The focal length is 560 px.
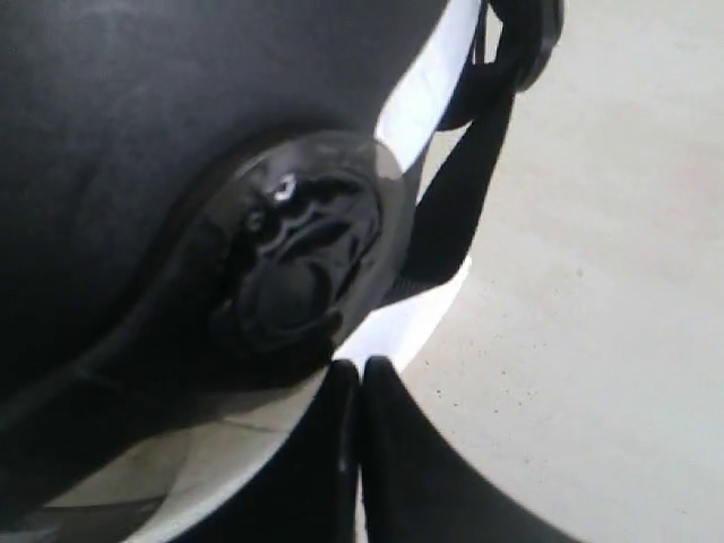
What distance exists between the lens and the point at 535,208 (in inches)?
15.67

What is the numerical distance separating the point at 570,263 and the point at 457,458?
0.33m

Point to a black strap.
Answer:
[453,216]

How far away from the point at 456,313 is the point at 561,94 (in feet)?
0.61

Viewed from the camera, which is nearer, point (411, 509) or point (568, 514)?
point (411, 509)

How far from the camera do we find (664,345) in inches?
13.81

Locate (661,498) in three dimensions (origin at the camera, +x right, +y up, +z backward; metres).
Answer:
(0.174, -0.146, -0.326)

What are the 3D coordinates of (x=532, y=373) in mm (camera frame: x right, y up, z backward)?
(111, -83, -363)

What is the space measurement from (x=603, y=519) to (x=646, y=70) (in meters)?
0.31

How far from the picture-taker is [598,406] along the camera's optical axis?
348mm

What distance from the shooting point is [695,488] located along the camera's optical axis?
0.32 meters

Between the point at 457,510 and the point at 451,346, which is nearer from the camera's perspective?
the point at 457,510

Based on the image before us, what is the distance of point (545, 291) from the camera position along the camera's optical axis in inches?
14.89

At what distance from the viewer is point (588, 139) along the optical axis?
405 millimetres

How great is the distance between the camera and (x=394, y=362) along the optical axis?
35.0 cm

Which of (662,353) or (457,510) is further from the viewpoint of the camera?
(662,353)

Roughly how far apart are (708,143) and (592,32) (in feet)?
0.40

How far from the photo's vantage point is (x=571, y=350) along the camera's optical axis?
1.189ft
